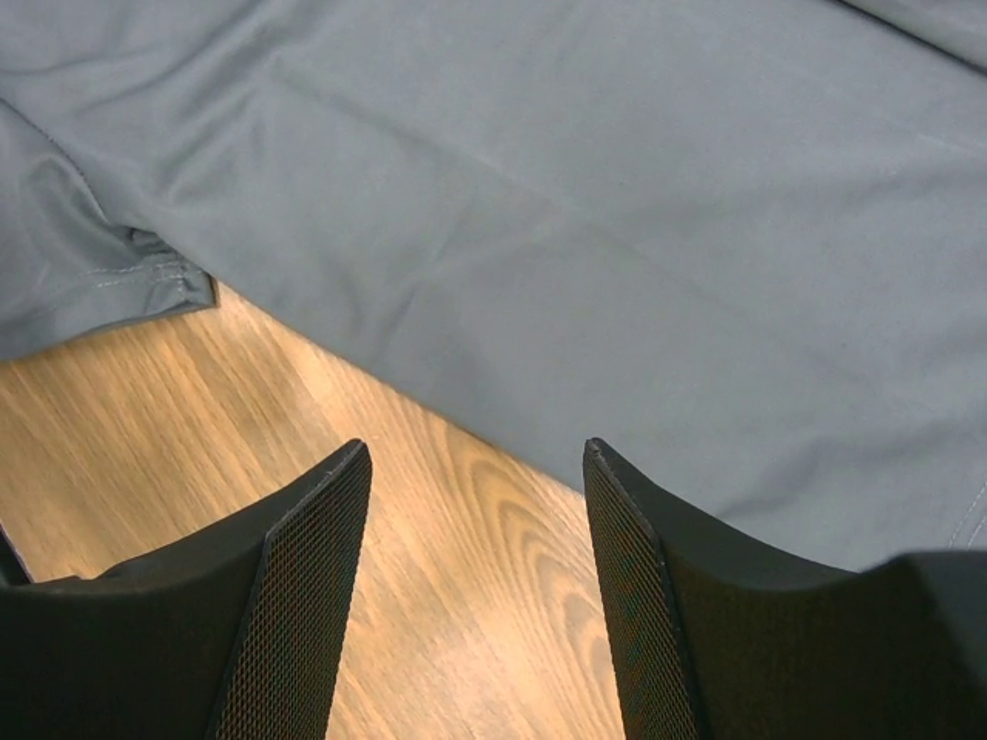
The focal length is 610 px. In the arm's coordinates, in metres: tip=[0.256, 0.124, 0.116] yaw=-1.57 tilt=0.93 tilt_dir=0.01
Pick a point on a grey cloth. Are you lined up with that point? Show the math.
Grey cloth: pixel (680, 232)
Spot straight below the gripper: (486, 436)
Offset right in the image: about 0.082 m
Offset up in the image: about 0.086 m
Image right, in the arm's axes = (cos(yaw), sin(yaw)) = (cos(-1.57), sin(-1.57)) = (0.001, -1.000)
Image up, in the arm's axes = (-sin(yaw), cos(yaw)) = (1.000, 0.001)
Move = offset right * image right + offset up * image up = 0.082 * (0.001, -1.000) + 0.086 * (1.000, 0.001) = (0.086, -0.082) m
Goal = tip + move = (0.256, 0.124) + (0.086, -0.082) = (0.342, 0.042) m
Length of the move = sqrt(0.086^2 + (-0.082)^2) = 0.119 m
Lined up (within 0.02 m)? 0.119 >= 0.02, so no
